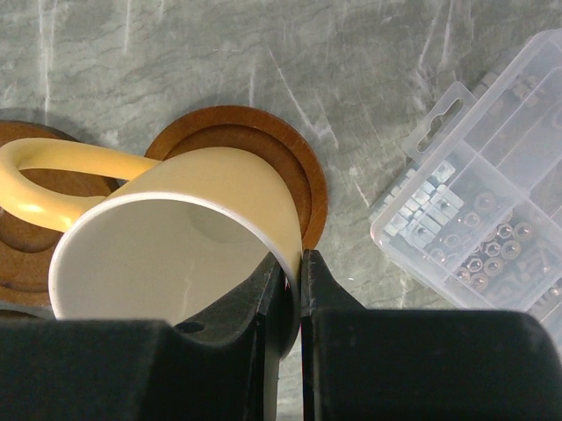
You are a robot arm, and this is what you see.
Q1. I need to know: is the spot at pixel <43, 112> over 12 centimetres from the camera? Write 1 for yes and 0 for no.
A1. 1

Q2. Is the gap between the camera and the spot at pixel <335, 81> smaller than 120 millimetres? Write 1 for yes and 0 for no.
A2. 0

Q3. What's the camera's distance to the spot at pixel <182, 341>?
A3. Approx. 3.7 centimetres

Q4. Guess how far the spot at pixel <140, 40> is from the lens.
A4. Approx. 20.9 centimetres

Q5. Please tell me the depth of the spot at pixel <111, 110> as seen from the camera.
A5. Approx. 22.0 centimetres

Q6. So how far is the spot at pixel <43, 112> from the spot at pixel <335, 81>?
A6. Approx. 16.4 centimetres

